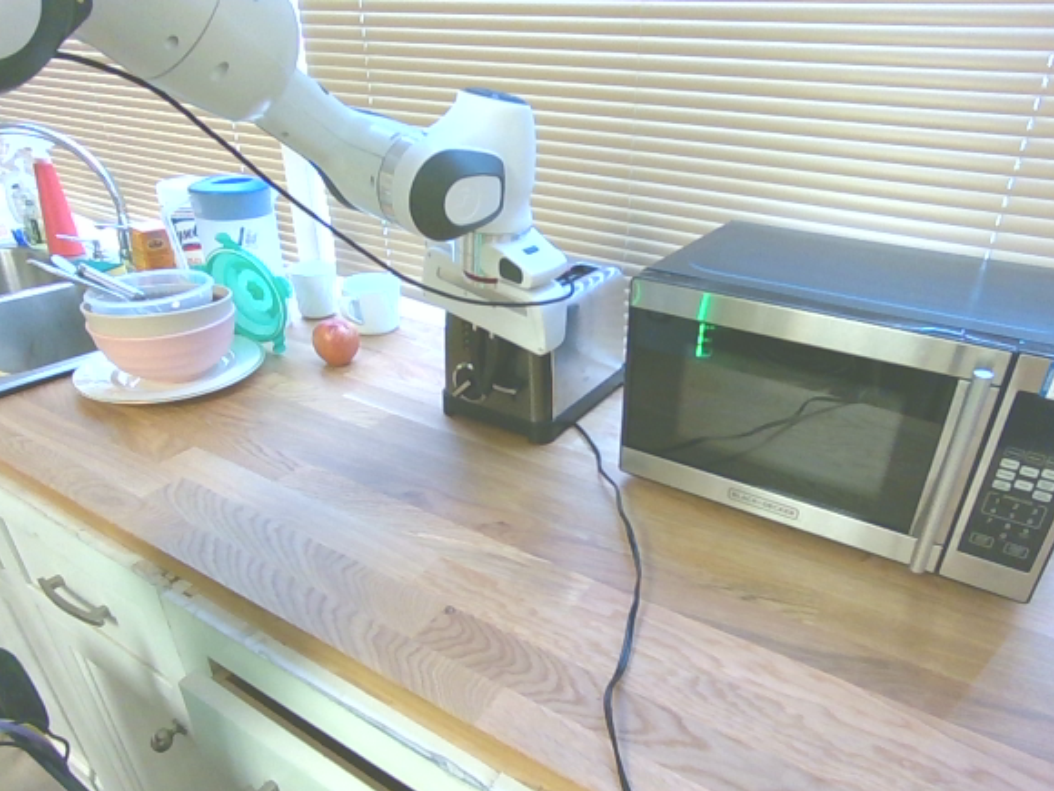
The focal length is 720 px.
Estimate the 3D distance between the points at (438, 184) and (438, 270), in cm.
21.1
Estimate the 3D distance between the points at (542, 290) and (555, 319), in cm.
3.4
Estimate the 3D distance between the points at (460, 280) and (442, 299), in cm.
4.3
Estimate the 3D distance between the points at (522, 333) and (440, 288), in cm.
13.3
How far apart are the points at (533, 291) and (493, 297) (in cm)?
7.4
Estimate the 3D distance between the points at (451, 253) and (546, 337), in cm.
15.6
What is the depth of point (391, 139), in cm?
66.4
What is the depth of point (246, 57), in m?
0.469
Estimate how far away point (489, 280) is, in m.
0.783
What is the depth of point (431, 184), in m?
0.637
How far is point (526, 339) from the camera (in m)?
0.794
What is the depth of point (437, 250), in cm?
83.3
